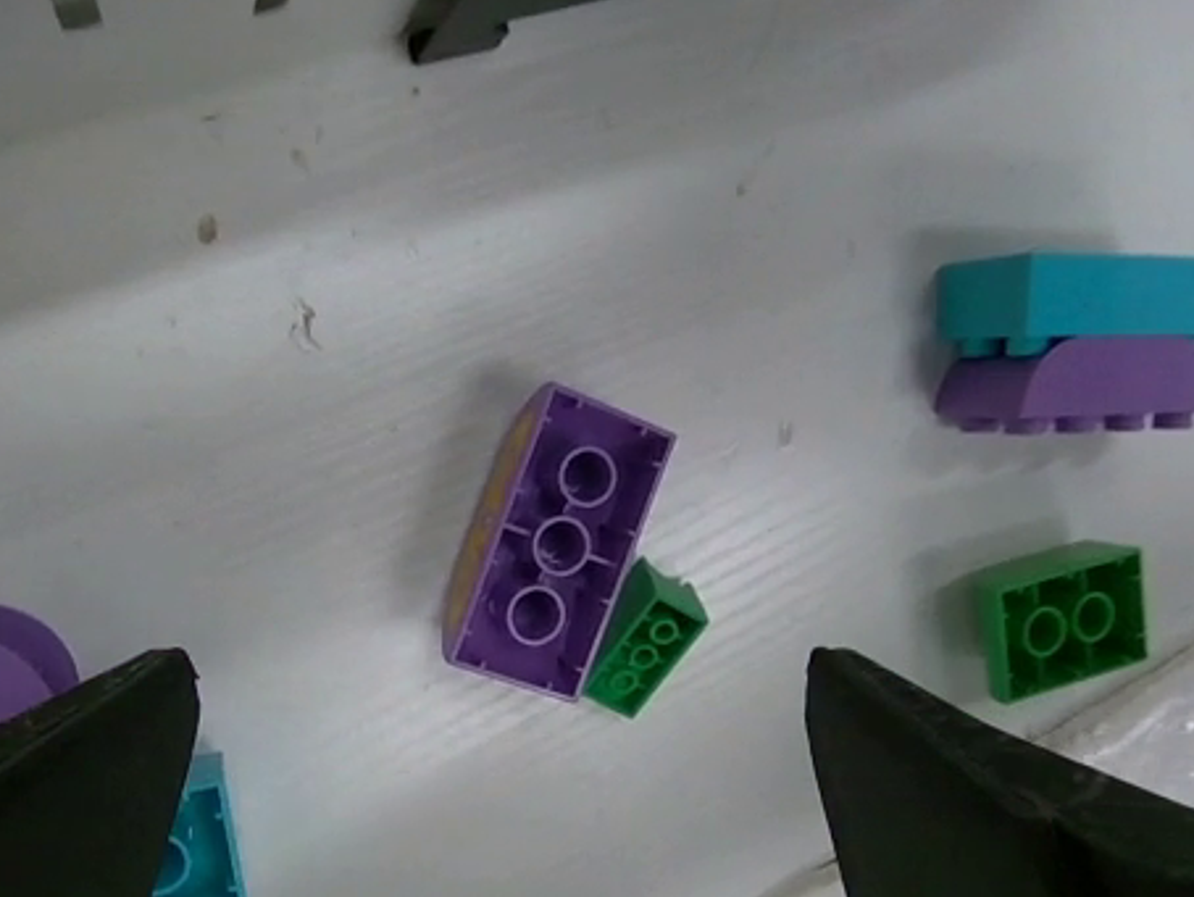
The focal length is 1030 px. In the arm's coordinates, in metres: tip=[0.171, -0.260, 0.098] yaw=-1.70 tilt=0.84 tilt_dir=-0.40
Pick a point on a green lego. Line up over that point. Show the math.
Green lego: pixel (1061, 611)
Where the gripper would land: (394, 596)
Offset right in the image ≈ 0.173 m
Offset up in the image ≈ -0.010 m
Image right, in the arm's axes = (cos(yaw), sin(yaw)) = (cos(-1.70), sin(-1.70)) = (-0.129, -0.992)
Image up, in the arm's axes = (-sin(yaw), cos(yaw)) = (0.992, -0.129)
Move = offset right × image right + offset up × image up = 0.173 × (-0.129, -0.992) + (-0.010) × (0.992, -0.129) = (-0.032, -0.170) m
New position = tip + move = (0.171, -0.260) + (-0.032, -0.170) = (0.139, -0.430) m
Distance to move = √((-0.032)² + (-0.170)²) = 0.173 m
Lined up to begin with (within 0.02 m)? 0.173 ≥ 0.02, so no
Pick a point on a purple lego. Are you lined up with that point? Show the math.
Purple lego: pixel (574, 477)
Where the gripper would land: (394, 596)
Offset right in the image ≈ 0.040 m
Offset up in the image ≈ 0.026 m
Image right, in the arm's axes = (cos(yaw), sin(yaw)) = (cos(-1.70), sin(-1.70)) = (-0.129, -0.992)
Image up, in the arm's axes = (-sin(yaw), cos(yaw)) = (0.992, -0.129)
Move = offset right × image right + offset up × image up = 0.040 × (-0.129, -0.992) + 0.026 × (0.992, -0.129) = (0.021, -0.043) m
New position = tip + move = (0.171, -0.260) + (0.021, -0.043) = (0.192, -0.303) m
Distance to move = √(0.021² + (-0.043)²) = 0.048 m
Lined up (within 0.02 m)? 0.048 ≥ 0.02, so no
